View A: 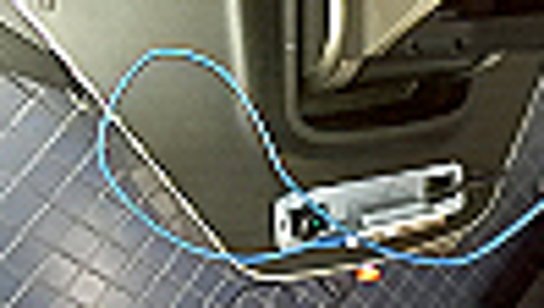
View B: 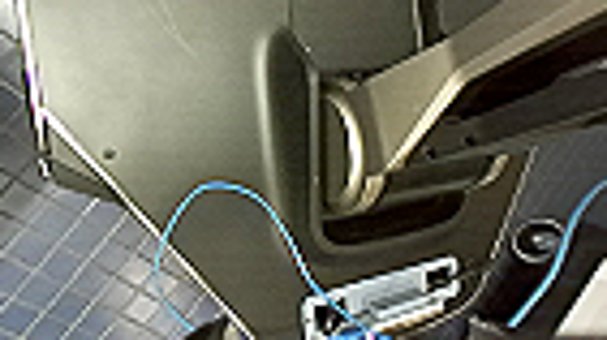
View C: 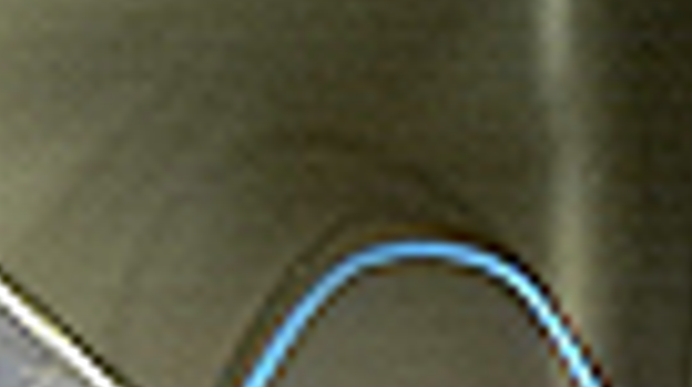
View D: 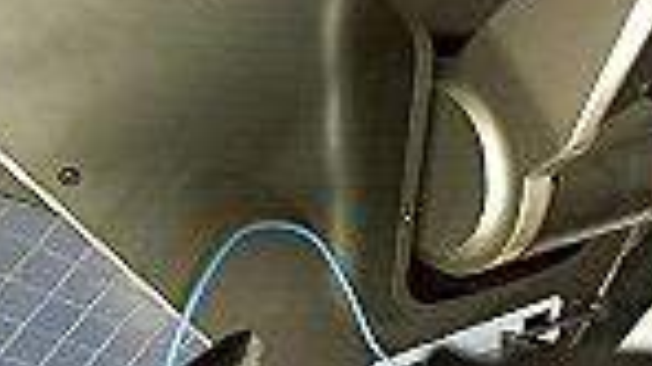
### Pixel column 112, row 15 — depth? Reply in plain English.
The distance from the camera to pixel column 112, row 15 is 17.9 centimeters.

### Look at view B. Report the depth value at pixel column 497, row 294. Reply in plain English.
Looking through the camera, pixel column 497, row 294 is about 104.0 centimeters away.

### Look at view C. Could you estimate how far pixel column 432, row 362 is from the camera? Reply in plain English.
The depth of pixel column 432, row 362 is 25.1 centimeters.

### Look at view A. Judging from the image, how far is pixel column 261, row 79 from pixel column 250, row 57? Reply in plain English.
A string stretched from pixel column 261, row 79 to pixel column 250, row 57 would measure 2.1 centimeters.

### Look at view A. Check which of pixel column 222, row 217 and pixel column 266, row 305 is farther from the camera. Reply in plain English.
Of pixel column 222, row 217 and pixel column 266, row 305, the one with the larger depth is pixel column 266, row 305.

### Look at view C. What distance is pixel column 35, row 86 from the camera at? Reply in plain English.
The estimated depth of pixel column 35, row 86 from the camera is 20.9 centimeters.

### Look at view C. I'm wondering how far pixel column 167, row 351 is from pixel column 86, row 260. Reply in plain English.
The distance separating pixel column 86, row 260 and pixel column 167, row 351 is roughly 3.0 centimeters.

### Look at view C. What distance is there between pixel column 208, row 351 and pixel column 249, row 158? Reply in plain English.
A straight line from pixel column 208, row 351 to pixel column 249, row 158 would be 4.9 centimeters long.

